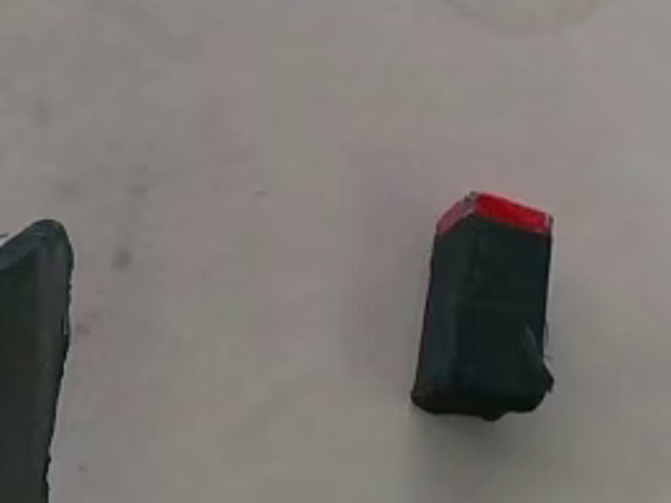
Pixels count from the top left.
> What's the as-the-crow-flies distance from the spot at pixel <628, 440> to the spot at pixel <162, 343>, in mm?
Best guess: 74 mm.
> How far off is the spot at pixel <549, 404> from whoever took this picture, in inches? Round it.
Around 6 in.
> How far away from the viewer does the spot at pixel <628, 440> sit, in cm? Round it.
It's roughly 16 cm from the lens.
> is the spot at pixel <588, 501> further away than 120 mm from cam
Yep
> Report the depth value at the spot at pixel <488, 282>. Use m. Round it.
0.16 m, roughly.
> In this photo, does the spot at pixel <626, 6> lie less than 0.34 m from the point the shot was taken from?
Yep
